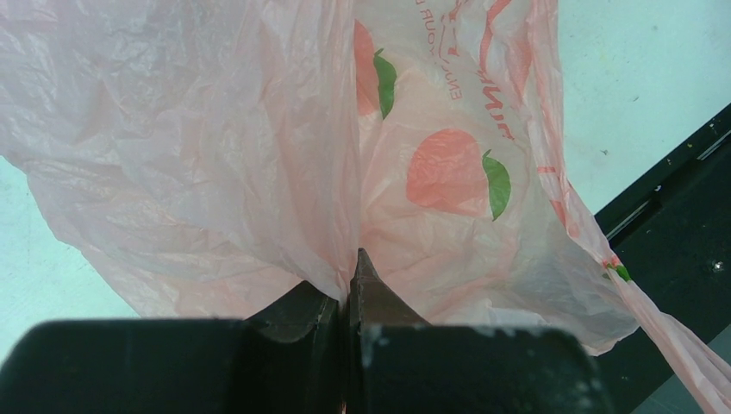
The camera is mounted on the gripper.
(1) Tell me the distance from the camera to the spot at (x=687, y=52). Answer in m.
Solution: ~0.305 m
(2) Find the distance between the spot at (x=457, y=210) and the camera. Answer in m.
Solution: ~0.278 m
(3) Find the depth of the spot at (x=235, y=77). Answer in m.
Solution: ~0.244 m
